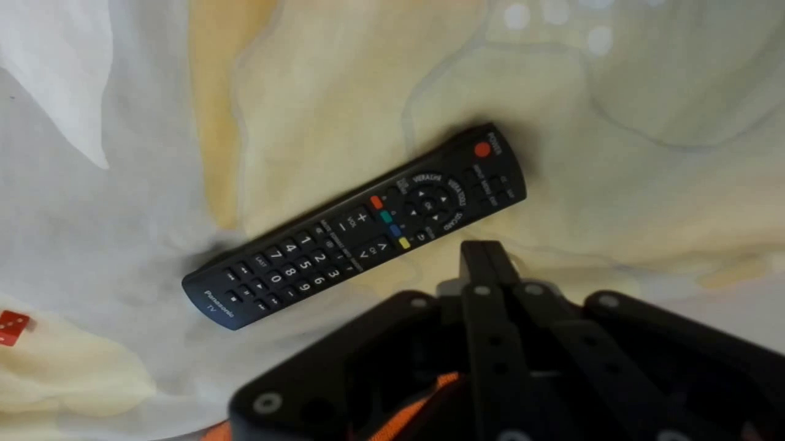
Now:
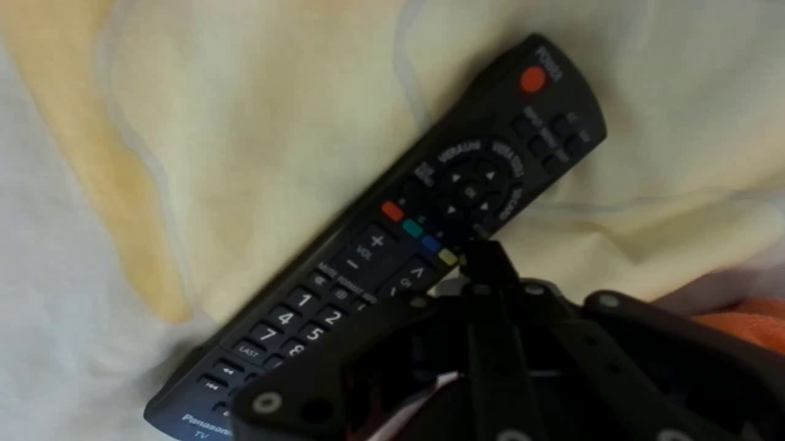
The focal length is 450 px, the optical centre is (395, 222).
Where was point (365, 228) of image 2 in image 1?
[357, 207]
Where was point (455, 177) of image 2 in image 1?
[420, 193]
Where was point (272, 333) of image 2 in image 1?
[279, 254]
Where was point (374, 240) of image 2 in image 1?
[360, 216]
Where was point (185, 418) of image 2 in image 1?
[206, 292]
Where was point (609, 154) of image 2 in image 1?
[529, 209]
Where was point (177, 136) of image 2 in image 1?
[263, 118]
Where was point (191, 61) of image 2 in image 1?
[285, 80]
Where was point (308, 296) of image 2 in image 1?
[308, 238]
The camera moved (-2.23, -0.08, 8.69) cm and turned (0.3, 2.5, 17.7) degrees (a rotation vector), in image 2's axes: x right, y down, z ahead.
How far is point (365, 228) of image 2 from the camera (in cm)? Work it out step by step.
Match in image 1: (357, 207)
Lens distortion: small
Without the rotation = (357, 207) rotated by (-0.3, -2.5, -17.7) degrees = (335, 225)
Parallax in x = 335 - 365 = -30 px
Pixels from centre = 335 - 395 = -60 px
Depth = (focal length * move right - pixels from centre * move ahead) / parallax = (450 * (-2.23) - (-60) * 8.69) / (-30) = (-1003.5 - (-521.4)) / (-30) = -482.1 / (-30) = 16.1 cm
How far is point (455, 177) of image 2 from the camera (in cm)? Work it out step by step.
Match in image 1: (420, 193)
Lens distortion: small
Without the rotation = (420, 193) rotated by (-0.3, -2.5, -17.7) degrees = (391, 192)
Parallax in x = 391 - 455 = -64 px
Pixels from centre = 391 - 395 = -4 px
Depth = (focal length * move right - pixels from centre * move ahead) / parallax = (450 * (-2.23) - (-4) * 8.69) / (-64) = (-1003.5 - (-34.76)) / (-64) = -968.74 / (-64) = 15.1 cm
